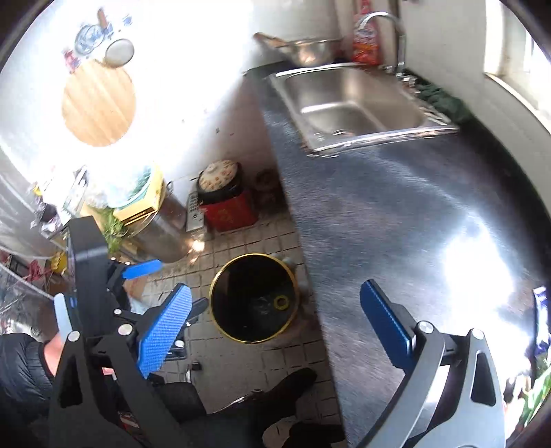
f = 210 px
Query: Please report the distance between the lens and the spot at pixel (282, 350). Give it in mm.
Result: Depth: 851 millimeters.
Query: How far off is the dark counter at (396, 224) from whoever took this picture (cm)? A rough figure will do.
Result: Around 26 centimeters.
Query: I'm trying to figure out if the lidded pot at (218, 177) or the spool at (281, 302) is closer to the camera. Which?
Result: The spool is nearer the lens.
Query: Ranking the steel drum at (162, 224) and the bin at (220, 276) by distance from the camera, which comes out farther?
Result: The steel drum is the farther one.
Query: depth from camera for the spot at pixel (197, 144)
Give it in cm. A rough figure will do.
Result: Depth: 101 centimeters.
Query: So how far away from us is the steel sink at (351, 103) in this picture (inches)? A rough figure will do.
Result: 26 inches, roughly.
